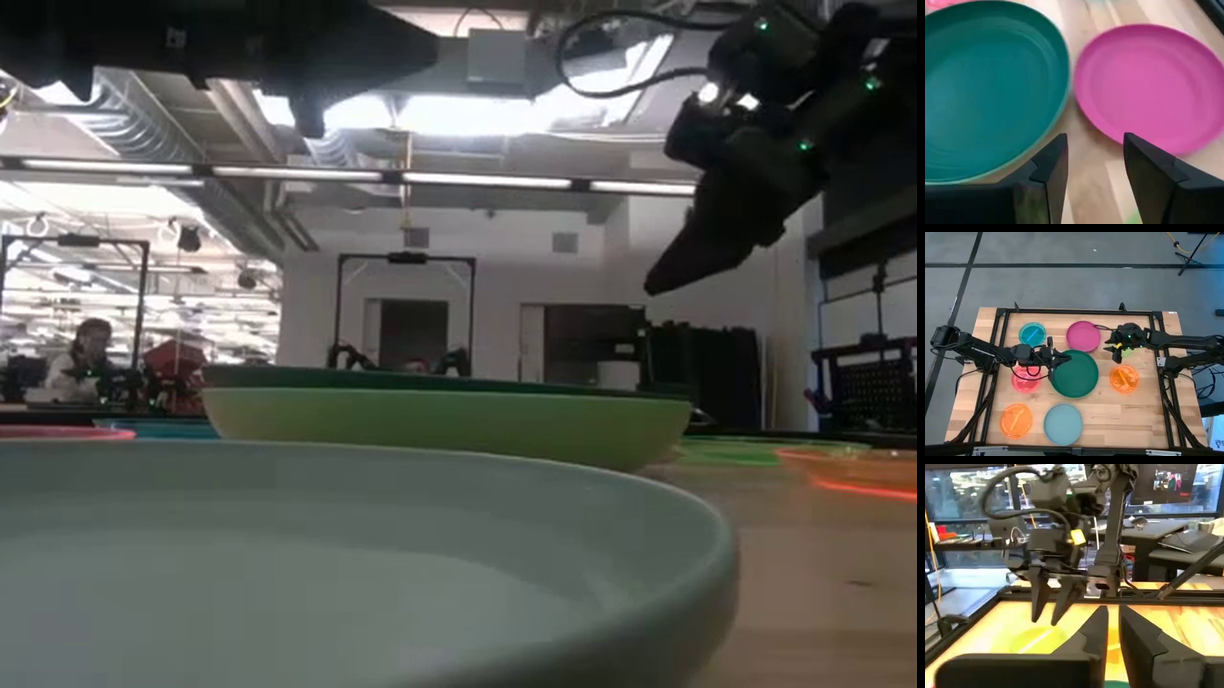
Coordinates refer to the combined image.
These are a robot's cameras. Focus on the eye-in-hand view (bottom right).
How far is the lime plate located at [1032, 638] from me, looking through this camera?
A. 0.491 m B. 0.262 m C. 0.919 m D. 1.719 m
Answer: A
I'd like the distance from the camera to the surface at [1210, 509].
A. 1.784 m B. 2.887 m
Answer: B
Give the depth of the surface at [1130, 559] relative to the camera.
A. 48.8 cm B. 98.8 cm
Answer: B
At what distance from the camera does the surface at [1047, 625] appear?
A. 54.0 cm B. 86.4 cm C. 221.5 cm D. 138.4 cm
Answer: A
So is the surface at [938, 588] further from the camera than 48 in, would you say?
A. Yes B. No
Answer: A
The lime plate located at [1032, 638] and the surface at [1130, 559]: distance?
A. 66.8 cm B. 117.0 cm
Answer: A
